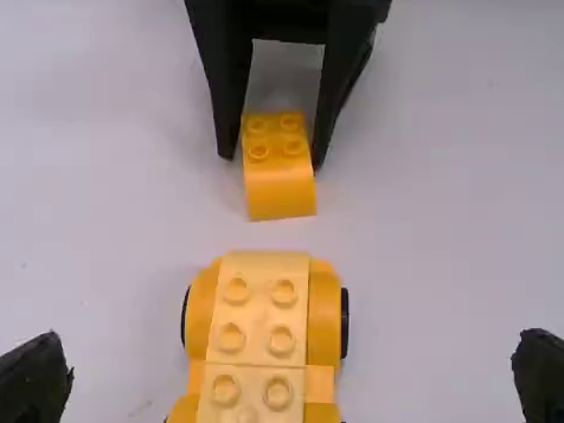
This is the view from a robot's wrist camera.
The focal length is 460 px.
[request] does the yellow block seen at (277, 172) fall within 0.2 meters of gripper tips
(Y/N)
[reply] Y
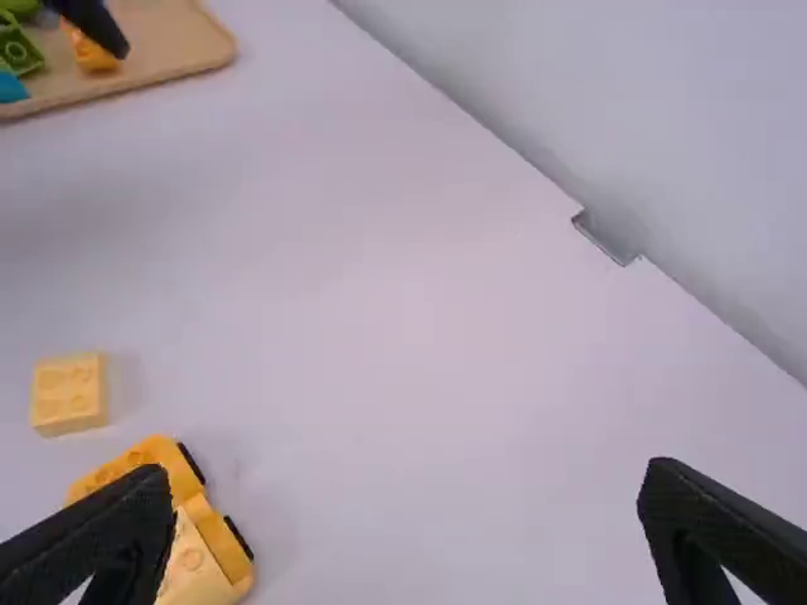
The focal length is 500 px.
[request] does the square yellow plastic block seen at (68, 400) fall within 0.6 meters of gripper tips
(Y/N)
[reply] Y
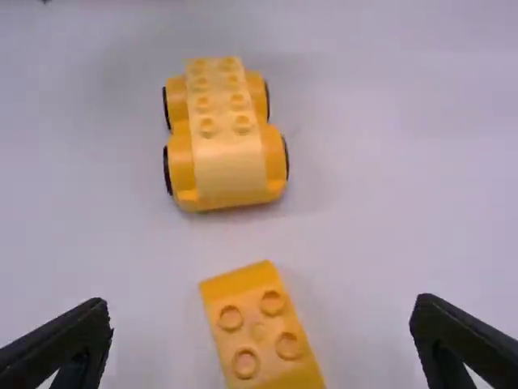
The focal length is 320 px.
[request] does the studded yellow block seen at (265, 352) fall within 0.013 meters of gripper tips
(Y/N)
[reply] N
